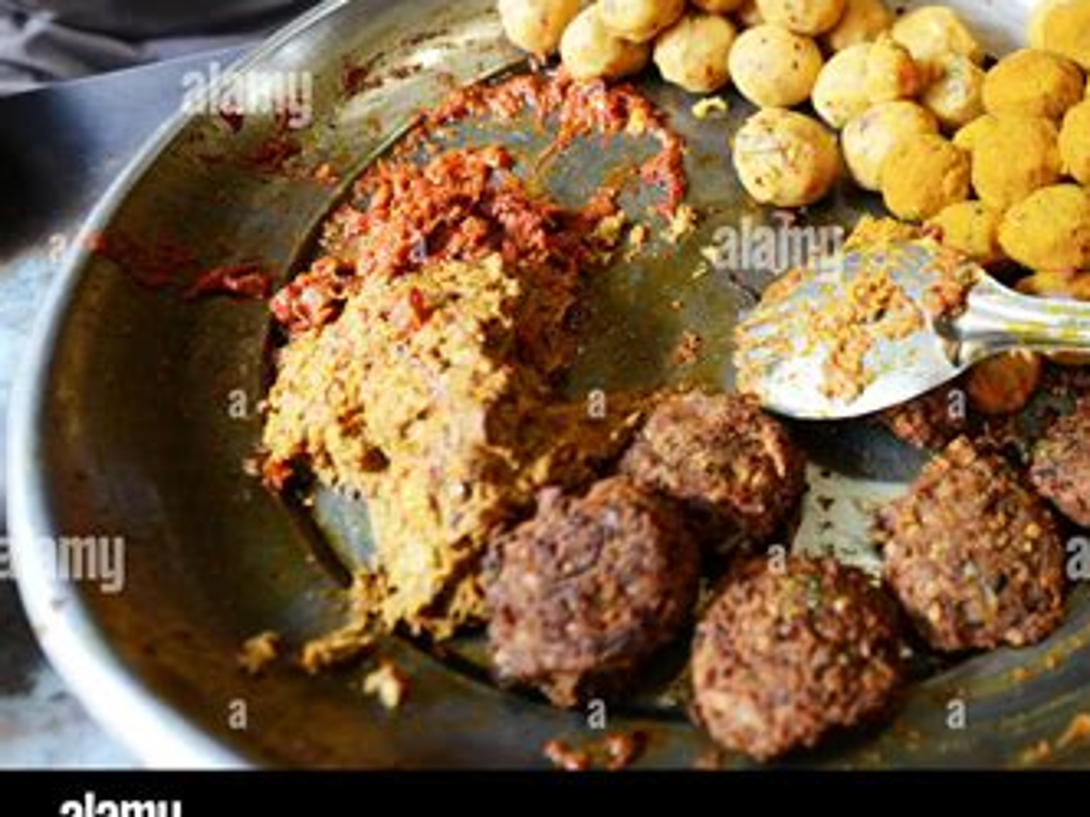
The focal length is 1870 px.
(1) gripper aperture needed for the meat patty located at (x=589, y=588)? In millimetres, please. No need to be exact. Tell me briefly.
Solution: Close to 70 millimeters.
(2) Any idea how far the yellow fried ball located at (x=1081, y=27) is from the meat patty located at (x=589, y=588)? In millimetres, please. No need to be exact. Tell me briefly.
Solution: Looks like 275 millimeters.
